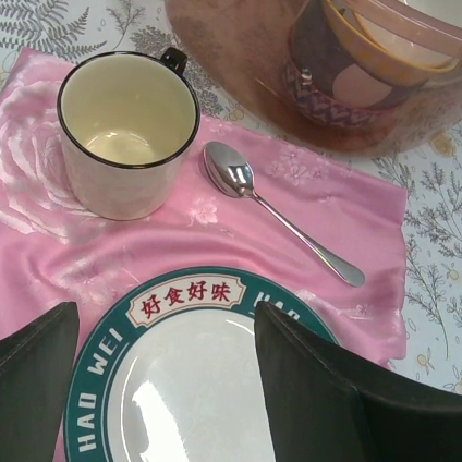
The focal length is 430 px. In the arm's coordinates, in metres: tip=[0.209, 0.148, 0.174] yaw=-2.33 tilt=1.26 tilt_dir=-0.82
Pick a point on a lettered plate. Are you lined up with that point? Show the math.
Lettered plate: at (167, 435)
Going straight down, the gripper lands at: (123, 367)
Gap right in the image ~ 0.030 m
Gap up in the image ~ -0.042 m
Image right, in the arm's axes = (cos(yaw), sin(yaw)) = (cos(-2.33), sin(-2.33)) = (-0.688, -0.725)
Image up, in the arm's axes = (-sin(yaw), cos(yaw)) = (0.725, -0.688)
Move = gap right * image right + gap up * image up = 0.030 * (-0.688, -0.725) + (-0.042) * (0.725, -0.688) = (-0.051, 0.007) m
New position = tip + move = (0.209, 0.148) + (-0.051, 0.007) = (0.158, 0.155) m
Distance to move = sqrt((-0.051)**2 + 0.007**2) = 0.051 m
Lined up (within 0.02 m)? 0.051 >= 0.02, so no
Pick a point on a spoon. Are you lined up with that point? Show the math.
Spoon: at (230, 171)
Going straight down, the gripper lands at: (123, 367)
Gap right in the image ~ 0.078 m
Gap up in the image ~ 0.155 m
Image right, in the arm's axes = (cos(yaw), sin(yaw)) = (cos(-2.33), sin(-2.33)) = (-0.688, -0.725)
Image up, in the arm's axes = (-sin(yaw), cos(yaw)) = (0.725, -0.688)
Move = gap right * image right + gap up * image up = 0.078 * (-0.688, -0.725) + 0.155 * (0.725, -0.688) = (0.059, -0.163) m
New position = tip + move = (0.209, 0.148) + (0.059, -0.163) = (0.268, -0.015) m
Distance to move = sqrt(0.059**2 + (-0.163)**2) = 0.173 m
Lined up (within 0.02 m)? 0.173 >= 0.02, so no
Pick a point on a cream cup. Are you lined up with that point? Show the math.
Cream cup: at (129, 111)
Going straight down, the gripper lands at: (123, 367)
Gap right in the image ~ -0.008 m
Gap up in the image ~ 0.183 m
Image right, in the arm's axes = (cos(yaw), sin(yaw)) = (cos(-2.33), sin(-2.33)) = (-0.688, -0.725)
Image up, in the arm's axes = (-sin(yaw), cos(yaw)) = (0.725, -0.688)
Move = gap right * image right + gap up * image up = -0.008 * (-0.688, -0.725) + 0.183 * (0.725, -0.688) = (0.138, -0.120) m
New position = tip + move = (0.209, 0.148) + (0.138, -0.120) = (0.347, 0.028) m
Distance to move = sqrt(0.138**2 + (-0.120)**2) = 0.183 m
Lined up (within 0.02 m)? 0.183 >= 0.02, so no
